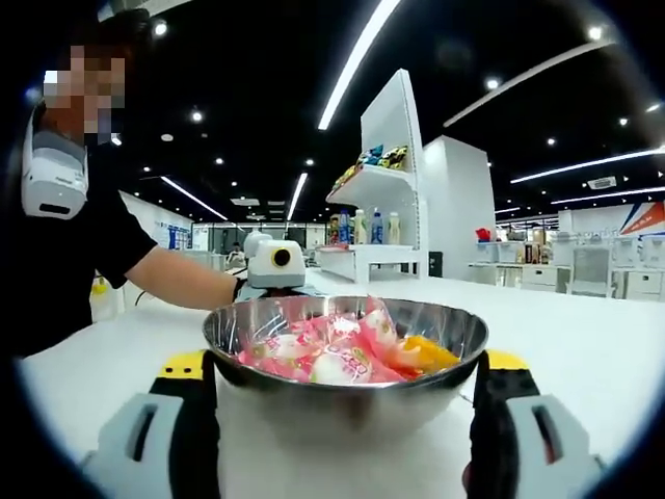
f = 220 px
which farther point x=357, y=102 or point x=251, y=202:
point x=251, y=202
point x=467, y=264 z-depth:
2.5m
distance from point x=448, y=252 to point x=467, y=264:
0.3m
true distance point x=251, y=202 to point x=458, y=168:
5.4m
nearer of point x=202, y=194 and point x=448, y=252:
point x=448, y=252
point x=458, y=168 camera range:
2.6m
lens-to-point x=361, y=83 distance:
2.1m
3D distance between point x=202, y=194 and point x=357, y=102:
5.5m
